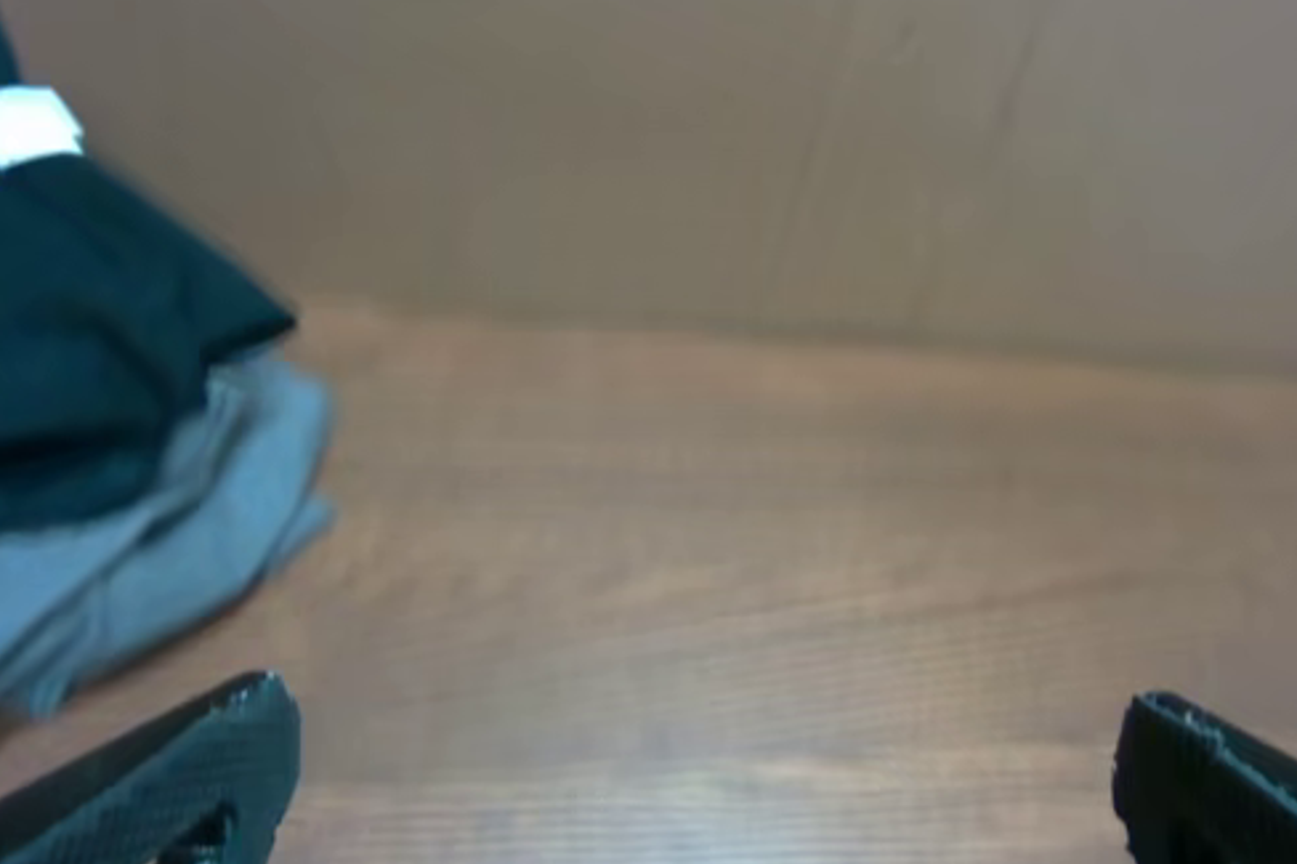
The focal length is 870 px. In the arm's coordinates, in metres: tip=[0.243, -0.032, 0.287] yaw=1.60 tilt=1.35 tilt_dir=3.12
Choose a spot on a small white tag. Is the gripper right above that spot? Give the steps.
Small white tag: pixel (22, 123)
Spot straight below the gripper: below the image
Offset right in the image: about -0.281 m
Offset up in the image: about 0.314 m
Image right, in the arm's axes = (cos(yaw), sin(yaw)) = (cos(1.60), sin(1.60)) = (-0.029, 1.000)
Image up, in the arm's axes = (-sin(yaw), cos(yaw)) = (-1.000, -0.029)
Move = offset right * image right + offset up * image up = -0.281 * (-0.029, 1.000) + 0.314 * (-1.000, -0.029) = (-0.306, -0.290) m
New position = tip + move = (0.243, -0.032) + (-0.306, -0.290) = (-0.063, -0.322) m
Length of the move = sqrt((-0.306)^2 + (-0.290)^2) = 0.422 m
Lined up (within 0.02 m)? 0.422 >= 0.02, so no
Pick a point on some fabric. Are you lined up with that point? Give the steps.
Fabric: pixel (3, 615)
Spot straight below the gripper: below the image
Offset right in the image: about -0.223 m
Offset up in the image: about 0.152 m
Image right, in the arm's axes = (cos(yaw), sin(yaw)) = (cos(1.60), sin(1.60)) = (-0.029, 1.000)
Image up, in the arm's axes = (-sin(yaw), cos(yaw)) = (-1.000, -0.029)
Move = offset right * image right + offset up * image up = -0.223 * (-0.029, 1.000) + 0.152 * (-1.000, -0.029) = (-0.146, -0.227) m
New position = tip + move = (0.243, -0.032) + (-0.146, -0.227) = (0.097, -0.259) m
Length of the move = sqrt((-0.146)^2 + (-0.227)^2) = 0.270 m
Lined up (within 0.02 m)? 0.270 >= 0.02, so no
